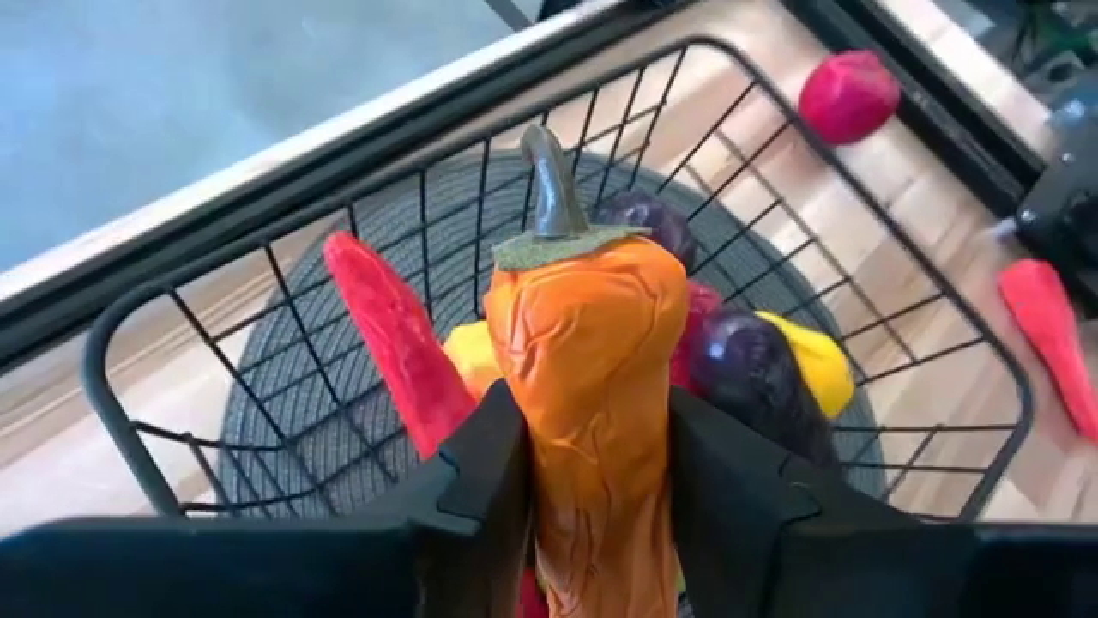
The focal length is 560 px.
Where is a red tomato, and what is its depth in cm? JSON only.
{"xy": [848, 103], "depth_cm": 40.4}
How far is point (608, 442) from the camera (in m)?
0.09
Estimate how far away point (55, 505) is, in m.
0.23
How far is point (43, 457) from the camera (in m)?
0.24
